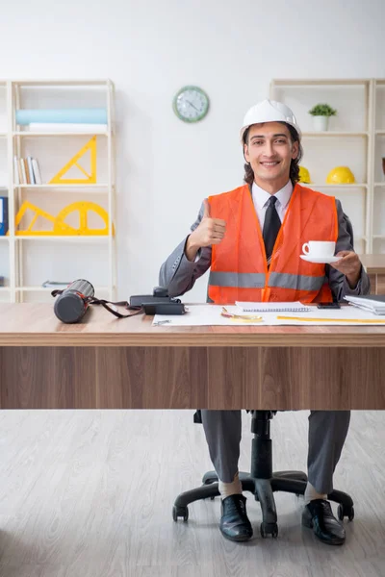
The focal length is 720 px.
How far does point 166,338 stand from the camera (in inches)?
60.7

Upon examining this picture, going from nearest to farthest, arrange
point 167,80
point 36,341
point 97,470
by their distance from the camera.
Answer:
point 36,341 < point 97,470 < point 167,80

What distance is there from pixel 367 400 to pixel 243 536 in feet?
2.34

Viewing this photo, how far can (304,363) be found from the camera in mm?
1549

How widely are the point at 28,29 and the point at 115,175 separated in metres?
1.18

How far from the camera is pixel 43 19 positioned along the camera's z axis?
16.5 ft

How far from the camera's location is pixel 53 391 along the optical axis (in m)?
1.58

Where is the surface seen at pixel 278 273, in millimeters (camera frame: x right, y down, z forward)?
(275, -48, 2283)

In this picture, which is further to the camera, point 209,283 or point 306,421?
point 306,421

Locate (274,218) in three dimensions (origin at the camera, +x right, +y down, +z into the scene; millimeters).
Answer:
(276, -234, 2398)

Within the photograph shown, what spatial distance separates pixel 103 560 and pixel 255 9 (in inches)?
161

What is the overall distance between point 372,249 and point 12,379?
12.6 ft

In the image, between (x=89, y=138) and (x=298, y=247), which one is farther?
(x=89, y=138)

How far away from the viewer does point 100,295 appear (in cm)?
522

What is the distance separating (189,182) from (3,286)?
1541mm

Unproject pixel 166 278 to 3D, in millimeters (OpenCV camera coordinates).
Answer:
(-86, -33, 2334)

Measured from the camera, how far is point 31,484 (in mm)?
2510

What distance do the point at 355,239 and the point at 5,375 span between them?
13.0 ft

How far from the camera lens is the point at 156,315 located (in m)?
1.77

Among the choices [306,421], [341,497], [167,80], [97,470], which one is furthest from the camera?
[167,80]

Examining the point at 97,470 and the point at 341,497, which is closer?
the point at 341,497

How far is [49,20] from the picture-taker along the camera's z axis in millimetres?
5016

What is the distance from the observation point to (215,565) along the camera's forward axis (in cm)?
192
